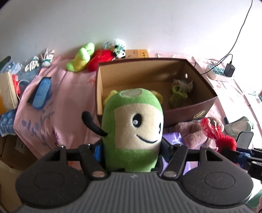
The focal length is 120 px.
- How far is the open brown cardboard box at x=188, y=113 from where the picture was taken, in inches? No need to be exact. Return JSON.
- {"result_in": 11}
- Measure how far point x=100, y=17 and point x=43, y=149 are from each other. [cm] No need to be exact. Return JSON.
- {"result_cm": 65}
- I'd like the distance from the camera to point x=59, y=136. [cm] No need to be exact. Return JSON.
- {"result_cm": 32}
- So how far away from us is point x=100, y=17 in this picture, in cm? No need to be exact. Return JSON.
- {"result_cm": 46}
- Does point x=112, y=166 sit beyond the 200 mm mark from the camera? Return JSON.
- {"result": false}
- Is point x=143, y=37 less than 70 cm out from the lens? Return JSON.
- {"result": true}
